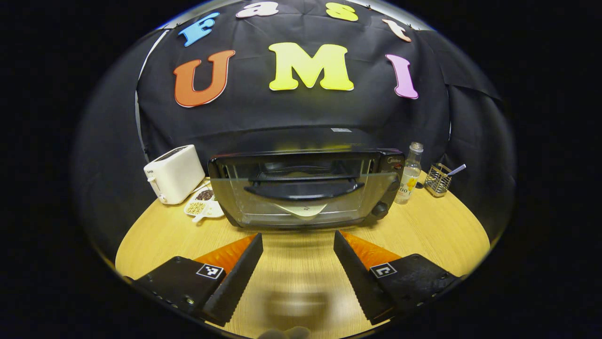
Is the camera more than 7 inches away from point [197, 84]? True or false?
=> True.
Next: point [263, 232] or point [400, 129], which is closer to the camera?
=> Point [263, 232].
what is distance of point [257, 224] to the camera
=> 10.0 inches.
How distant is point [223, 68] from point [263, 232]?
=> 25.1 inches.
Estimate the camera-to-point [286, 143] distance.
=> 9.4 inches.
